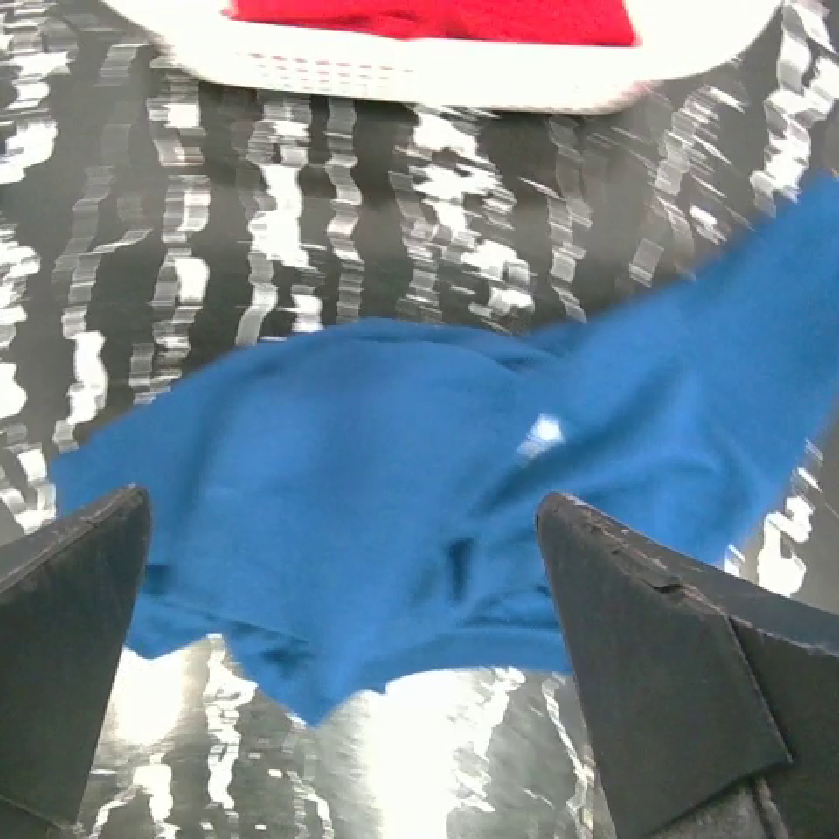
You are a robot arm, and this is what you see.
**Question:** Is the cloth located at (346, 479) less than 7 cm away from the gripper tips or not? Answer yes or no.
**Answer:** No

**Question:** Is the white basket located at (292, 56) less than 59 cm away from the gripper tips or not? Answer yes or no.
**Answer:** Yes

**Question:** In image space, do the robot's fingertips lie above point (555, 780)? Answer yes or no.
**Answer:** Yes

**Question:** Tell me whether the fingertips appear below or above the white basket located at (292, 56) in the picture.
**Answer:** Below

